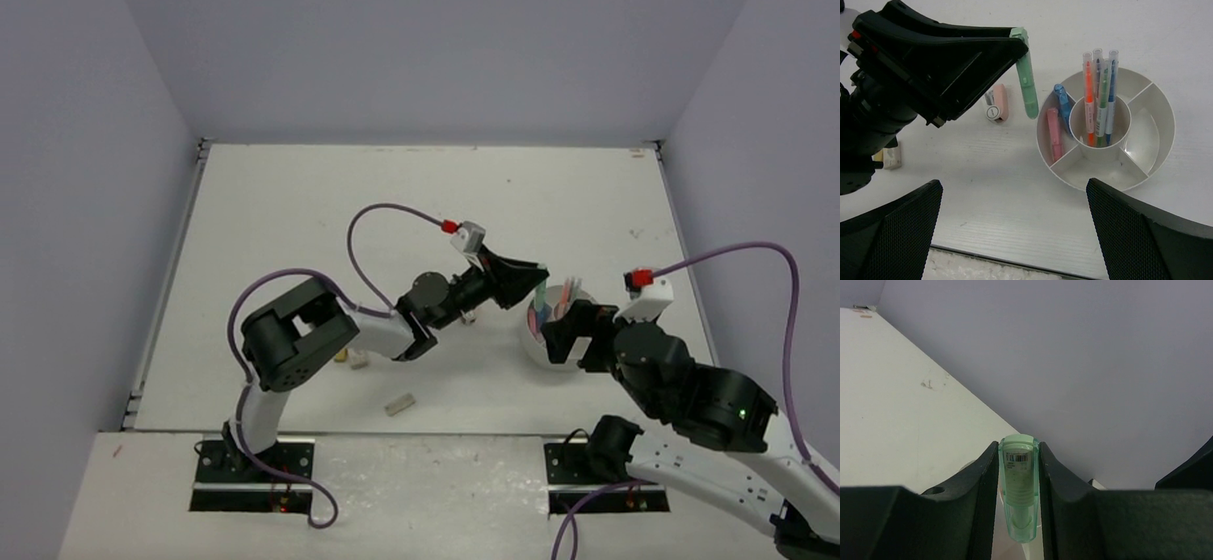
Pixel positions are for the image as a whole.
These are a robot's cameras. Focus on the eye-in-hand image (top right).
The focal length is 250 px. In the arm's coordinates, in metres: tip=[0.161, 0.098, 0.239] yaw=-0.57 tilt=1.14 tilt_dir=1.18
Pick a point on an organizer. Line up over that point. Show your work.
Organizer: pixel (1159, 112)
Going straight down, the gripper lands at: (1072, 195)
Gap right in the image ~ 0.114 m
Gap up in the image ~ 0.089 m
Image right, in the arm's axes = (cos(yaw), sin(yaw)) = (cos(-0.57), sin(-0.57)) = (0.842, -0.540)
Image up, in the arm's axes = (-sin(yaw), cos(yaw)) = (0.540, 0.842)
Move = gap right * image right + gap up * image up = 0.114 * (0.842, -0.540) + 0.089 * (0.540, 0.842) = (0.144, 0.013) m
New position = tip + move = (0.161, 0.098) + (0.144, 0.013) = (0.305, 0.111) m
Length of the move = sqrt(0.144**2 + 0.013**2) = 0.145 m
Lined up to begin with (within 0.02 m)? 0.145 >= 0.02, so no
